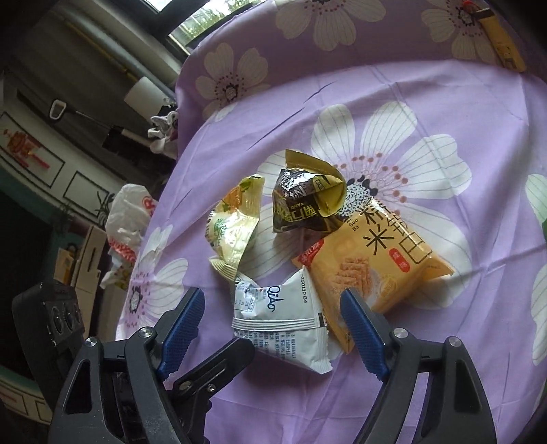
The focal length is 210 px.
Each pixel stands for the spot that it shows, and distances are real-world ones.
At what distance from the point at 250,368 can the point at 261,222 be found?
0.137 metres

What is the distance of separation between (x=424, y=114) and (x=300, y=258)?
206 millimetres

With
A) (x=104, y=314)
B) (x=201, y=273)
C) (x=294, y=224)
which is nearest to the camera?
(x=294, y=224)

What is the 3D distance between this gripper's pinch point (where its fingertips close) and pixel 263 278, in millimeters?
54

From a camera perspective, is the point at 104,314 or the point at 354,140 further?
the point at 104,314

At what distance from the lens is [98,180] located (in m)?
1.553

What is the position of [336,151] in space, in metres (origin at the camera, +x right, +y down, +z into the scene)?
(0.067, -0.085, 0.199)

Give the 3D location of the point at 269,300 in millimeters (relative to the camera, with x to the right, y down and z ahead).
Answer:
(-2, 40, 122)

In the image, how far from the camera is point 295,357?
112 mm

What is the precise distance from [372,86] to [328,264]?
248mm

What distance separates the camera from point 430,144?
14.2cm

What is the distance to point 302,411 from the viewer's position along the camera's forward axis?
0.111m

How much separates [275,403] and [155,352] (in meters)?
0.112

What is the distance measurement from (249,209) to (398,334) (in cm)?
14.8

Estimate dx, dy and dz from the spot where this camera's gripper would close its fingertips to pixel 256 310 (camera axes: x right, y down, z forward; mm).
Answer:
(-10, 10, -8)

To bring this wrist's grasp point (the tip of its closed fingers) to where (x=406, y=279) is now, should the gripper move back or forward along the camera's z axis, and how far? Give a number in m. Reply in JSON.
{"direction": "back", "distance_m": 0.030}

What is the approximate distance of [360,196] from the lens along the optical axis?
0.543ft

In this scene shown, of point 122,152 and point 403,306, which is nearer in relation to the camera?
point 403,306

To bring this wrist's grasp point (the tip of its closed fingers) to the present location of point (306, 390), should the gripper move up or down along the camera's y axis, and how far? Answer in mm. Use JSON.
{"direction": "down", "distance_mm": 76}

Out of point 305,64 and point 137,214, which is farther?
point 137,214

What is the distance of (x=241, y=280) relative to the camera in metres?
0.152

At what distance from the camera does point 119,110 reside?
835 millimetres

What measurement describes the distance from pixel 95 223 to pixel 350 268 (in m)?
2.286

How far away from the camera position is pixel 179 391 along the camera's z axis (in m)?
0.069

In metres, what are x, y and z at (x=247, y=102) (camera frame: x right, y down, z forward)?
(-0.049, -0.261, 0.360)

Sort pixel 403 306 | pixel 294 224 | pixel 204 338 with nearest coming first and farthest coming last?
1. pixel 403 306
2. pixel 294 224
3. pixel 204 338

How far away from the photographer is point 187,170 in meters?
0.341
